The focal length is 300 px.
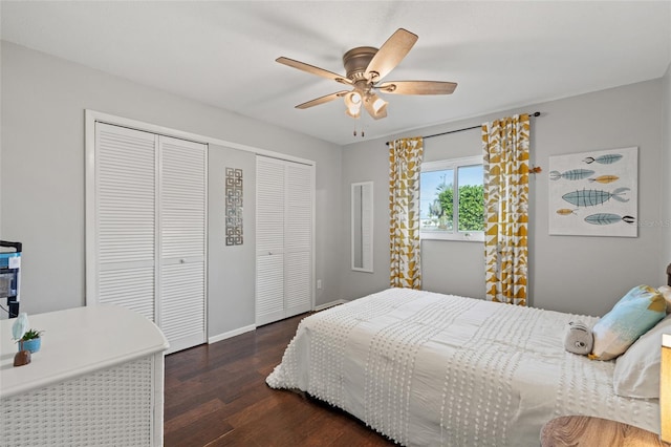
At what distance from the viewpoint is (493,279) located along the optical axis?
3332mm

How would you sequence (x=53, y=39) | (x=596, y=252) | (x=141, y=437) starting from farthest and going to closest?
1. (x=596, y=252)
2. (x=53, y=39)
3. (x=141, y=437)

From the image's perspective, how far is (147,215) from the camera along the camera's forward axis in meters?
2.87

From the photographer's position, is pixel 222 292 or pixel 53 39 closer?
pixel 53 39

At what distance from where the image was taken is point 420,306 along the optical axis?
2666 millimetres

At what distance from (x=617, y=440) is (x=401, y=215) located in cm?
317

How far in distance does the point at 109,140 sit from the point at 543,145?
4.13 metres

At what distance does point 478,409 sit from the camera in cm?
153

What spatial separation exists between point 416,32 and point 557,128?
6.66 feet

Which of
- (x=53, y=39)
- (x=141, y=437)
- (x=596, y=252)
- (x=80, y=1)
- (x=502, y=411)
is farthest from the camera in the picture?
(x=596, y=252)

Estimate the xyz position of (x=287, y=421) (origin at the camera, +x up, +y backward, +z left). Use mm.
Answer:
(-1321, -2031, 319)

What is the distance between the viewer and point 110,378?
1149 millimetres

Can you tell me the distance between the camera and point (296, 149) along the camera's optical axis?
4223mm

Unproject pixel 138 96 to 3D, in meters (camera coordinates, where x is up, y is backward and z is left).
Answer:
(1.16, -2.78, 1.80)

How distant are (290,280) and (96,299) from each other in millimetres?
2150

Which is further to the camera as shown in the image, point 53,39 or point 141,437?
point 53,39

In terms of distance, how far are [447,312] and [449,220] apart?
159 cm

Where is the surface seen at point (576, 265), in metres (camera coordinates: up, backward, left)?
(-0.42, -2.98, -2.36)

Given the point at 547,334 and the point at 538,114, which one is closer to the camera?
the point at 547,334

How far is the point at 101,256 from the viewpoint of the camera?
2.59 metres

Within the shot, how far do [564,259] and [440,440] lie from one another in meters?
2.36

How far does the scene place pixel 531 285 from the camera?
321 centimetres

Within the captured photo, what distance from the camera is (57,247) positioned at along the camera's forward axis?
2.36 meters
